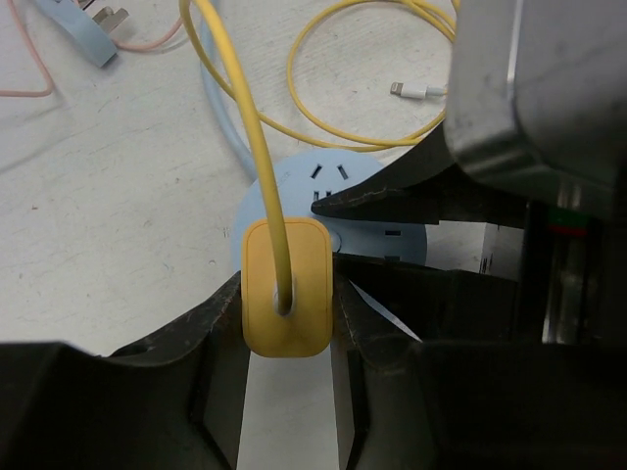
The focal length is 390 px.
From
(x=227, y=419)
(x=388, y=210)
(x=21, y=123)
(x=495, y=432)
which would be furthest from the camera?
(x=21, y=123)

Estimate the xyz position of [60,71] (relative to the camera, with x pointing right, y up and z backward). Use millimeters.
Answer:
(-161, 110, -250)

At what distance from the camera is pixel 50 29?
0.832 feet

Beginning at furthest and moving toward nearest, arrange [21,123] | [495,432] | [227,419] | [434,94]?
[21,123] → [434,94] → [227,419] → [495,432]

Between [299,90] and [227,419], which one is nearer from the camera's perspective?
[227,419]

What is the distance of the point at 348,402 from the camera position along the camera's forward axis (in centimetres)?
7.5

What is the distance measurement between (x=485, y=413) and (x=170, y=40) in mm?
276

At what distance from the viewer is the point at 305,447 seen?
211mm

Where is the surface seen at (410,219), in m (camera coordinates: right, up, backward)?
(0.045, 0.008, -0.164)

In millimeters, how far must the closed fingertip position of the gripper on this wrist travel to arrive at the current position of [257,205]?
74

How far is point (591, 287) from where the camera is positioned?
0.281 feet

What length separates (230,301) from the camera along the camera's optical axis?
0.365 ft

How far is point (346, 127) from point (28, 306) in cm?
22.3

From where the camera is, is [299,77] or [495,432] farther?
[299,77]

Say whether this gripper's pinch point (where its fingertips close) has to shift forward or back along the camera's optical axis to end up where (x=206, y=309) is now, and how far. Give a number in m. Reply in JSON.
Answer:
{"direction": "back", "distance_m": 0.046}

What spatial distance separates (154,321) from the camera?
22.6 centimetres

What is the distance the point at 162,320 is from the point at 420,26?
9.23 inches

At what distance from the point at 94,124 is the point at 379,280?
8.36 inches

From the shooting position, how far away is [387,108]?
22.7cm

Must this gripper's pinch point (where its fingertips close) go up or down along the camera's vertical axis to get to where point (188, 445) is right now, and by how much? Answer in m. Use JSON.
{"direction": "down", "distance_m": 0.023}

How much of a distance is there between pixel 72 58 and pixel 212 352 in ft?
0.83

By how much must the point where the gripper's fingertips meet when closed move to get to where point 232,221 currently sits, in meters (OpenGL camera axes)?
(-0.038, 0.027, -0.079)

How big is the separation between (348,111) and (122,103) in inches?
5.63

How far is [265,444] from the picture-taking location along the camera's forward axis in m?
0.21

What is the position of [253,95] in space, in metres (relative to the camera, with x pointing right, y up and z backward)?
(-0.032, 0.088, -0.236)

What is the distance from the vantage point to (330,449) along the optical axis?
20.9cm

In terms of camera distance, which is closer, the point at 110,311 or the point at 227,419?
the point at 227,419
